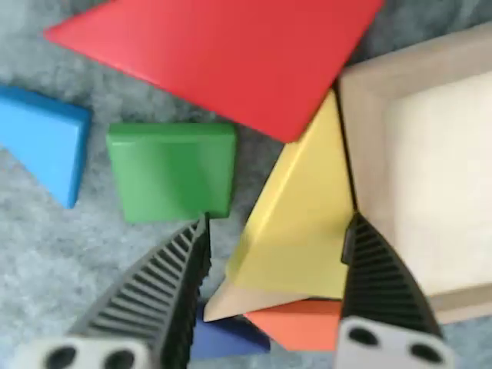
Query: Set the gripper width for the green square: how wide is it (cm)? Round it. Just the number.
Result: 4
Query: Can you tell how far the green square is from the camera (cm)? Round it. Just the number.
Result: 10
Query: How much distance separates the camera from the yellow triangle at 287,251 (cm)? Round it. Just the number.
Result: 12
